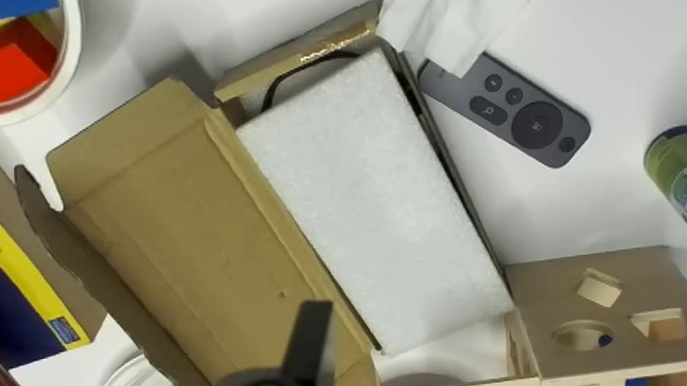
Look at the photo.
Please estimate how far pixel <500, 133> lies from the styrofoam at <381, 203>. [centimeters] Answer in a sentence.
From pixel <500, 133> to the styrofoam at <381, 203> it is 11.0 cm.

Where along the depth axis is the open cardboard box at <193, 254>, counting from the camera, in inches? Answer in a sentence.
The distance between the lens and the open cardboard box at <193, 254> is 19.1 in.

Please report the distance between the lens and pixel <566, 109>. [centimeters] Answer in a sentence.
The estimated depth of pixel <566, 109> from the camera is 51.7 cm.

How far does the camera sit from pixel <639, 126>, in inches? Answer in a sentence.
In camera coordinates, pixel <639, 126> has a depth of 20.7 in.

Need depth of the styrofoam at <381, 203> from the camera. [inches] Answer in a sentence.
The distance from the camera to the styrofoam at <381, 203> is 19.7 in.

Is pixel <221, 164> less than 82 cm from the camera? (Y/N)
Y

